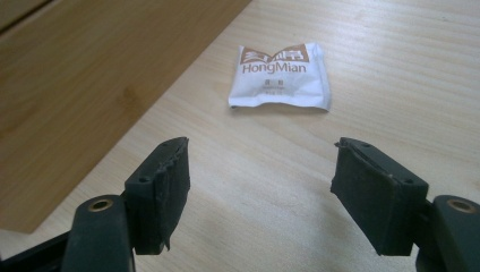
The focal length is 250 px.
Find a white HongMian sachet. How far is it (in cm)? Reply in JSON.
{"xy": [280, 75], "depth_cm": 14.1}
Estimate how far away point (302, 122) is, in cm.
14.0
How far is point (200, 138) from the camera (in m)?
0.143
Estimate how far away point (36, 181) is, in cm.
11.5
